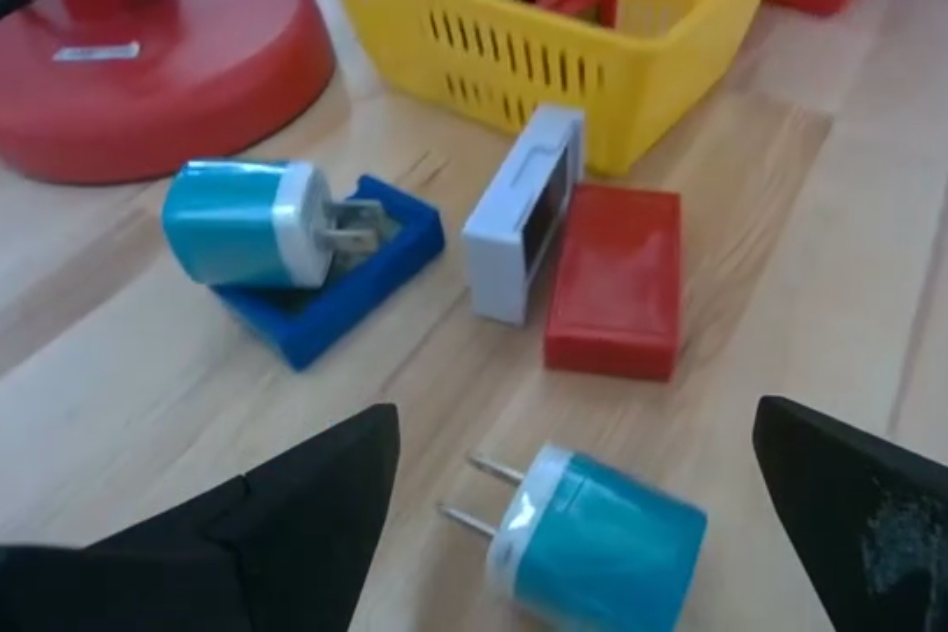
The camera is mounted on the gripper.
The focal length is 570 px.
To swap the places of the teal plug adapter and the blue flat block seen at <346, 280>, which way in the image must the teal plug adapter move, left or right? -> left
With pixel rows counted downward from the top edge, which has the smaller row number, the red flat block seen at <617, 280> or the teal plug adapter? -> the red flat block
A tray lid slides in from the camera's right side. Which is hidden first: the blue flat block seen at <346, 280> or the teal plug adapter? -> the teal plug adapter
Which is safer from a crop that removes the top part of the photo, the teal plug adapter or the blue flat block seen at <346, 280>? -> the teal plug adapter
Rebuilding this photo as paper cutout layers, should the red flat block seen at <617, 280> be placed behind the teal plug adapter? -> yes
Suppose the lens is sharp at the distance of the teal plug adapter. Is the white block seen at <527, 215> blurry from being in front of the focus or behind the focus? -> behind the focus
